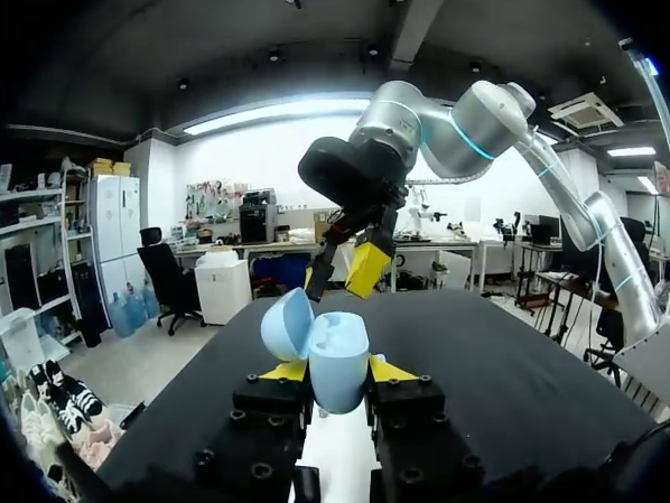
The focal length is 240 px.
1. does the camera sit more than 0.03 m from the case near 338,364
Yes.
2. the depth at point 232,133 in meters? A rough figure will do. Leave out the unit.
3.0
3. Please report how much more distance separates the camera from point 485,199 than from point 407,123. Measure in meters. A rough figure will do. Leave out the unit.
2.6
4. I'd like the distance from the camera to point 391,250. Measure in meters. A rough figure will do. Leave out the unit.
0.2
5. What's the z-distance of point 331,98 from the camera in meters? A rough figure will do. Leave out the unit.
2.5
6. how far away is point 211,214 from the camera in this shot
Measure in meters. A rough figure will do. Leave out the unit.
3.1
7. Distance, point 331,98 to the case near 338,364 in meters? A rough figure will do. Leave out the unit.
3.1
